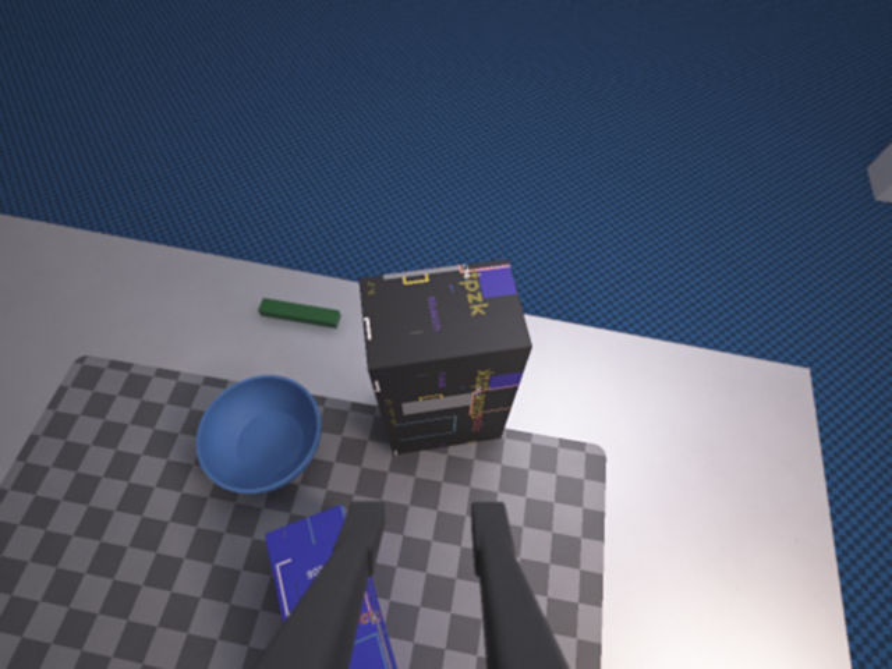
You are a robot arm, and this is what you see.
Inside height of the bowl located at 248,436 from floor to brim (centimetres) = 4.2
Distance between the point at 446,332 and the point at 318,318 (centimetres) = 30.7
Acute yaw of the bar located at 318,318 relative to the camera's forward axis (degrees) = 80
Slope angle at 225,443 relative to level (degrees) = 46
